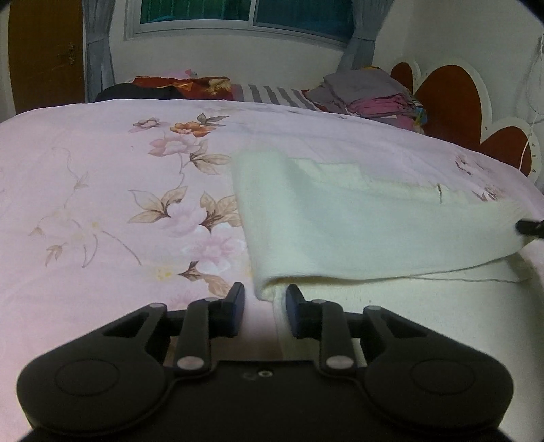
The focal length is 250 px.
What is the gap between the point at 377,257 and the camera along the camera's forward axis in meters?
0.194

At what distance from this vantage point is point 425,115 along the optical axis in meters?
1.203

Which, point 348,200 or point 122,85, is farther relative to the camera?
point 122,85

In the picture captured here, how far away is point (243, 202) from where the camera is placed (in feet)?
0.702

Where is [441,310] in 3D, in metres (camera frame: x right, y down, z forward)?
(0.141, 0.063, 0.163)

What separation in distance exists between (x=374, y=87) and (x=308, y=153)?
4.362ft

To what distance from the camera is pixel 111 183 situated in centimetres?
20.4

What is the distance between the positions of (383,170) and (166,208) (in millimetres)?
275

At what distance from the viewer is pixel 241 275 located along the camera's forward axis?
16.4 cm

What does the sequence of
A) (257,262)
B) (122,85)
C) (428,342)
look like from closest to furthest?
(428,342) → (257,262) → (122,85)

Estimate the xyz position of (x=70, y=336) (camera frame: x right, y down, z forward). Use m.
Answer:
(-0.116, 0.061, 0.106)

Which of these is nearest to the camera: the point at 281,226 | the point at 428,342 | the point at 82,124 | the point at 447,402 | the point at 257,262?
the point at 447,402

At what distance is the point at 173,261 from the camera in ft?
0.526

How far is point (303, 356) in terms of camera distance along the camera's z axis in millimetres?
134

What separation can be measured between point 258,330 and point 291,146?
9.39 inches

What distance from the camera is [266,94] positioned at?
142.2cm

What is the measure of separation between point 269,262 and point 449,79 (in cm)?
166.9

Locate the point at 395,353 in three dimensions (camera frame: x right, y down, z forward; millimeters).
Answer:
(37, 35, 61)

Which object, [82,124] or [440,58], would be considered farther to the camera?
[440,58]

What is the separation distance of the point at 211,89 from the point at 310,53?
0.968 metres

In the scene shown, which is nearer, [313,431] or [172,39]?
[313,431]

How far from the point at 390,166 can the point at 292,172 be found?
0.173 metres

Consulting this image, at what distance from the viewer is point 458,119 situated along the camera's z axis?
40.64 inches
